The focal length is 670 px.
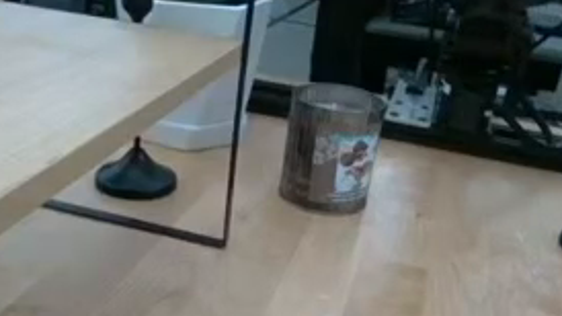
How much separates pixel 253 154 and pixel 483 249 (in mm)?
236

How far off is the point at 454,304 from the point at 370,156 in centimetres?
15.1

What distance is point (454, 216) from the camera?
0.577m

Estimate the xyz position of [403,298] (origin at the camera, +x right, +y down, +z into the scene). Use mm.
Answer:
(81, 94, 441)

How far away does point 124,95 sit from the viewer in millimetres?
293

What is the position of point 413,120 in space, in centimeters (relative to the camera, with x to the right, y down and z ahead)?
(14.6, -4.0, 76.5)

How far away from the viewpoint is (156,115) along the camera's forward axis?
298mm

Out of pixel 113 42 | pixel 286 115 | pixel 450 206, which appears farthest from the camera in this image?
pixel 286 115

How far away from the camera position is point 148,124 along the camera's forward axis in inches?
11.46

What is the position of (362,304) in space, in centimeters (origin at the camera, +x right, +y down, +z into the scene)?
(5.2, 9.5, 42.6)

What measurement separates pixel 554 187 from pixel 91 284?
1.568 ft

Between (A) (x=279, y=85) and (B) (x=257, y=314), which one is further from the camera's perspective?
(A) (x=279, y=85)

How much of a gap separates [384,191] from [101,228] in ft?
0.860

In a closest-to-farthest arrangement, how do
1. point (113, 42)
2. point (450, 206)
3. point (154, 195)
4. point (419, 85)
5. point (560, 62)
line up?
point (113, 42) < point (154, 195) < point (450, 206) < point (419, 85) < point (560, 62)

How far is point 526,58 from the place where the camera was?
0.722 metres

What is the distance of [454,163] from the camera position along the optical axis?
27.81 inches

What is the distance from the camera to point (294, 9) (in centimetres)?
111.2

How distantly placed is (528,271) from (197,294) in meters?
0.252

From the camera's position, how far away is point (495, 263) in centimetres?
50.8

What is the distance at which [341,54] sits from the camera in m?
1.113

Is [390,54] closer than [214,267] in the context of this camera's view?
No

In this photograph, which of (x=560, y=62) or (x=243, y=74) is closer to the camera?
(x=243, y=74)

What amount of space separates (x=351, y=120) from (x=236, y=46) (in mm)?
146
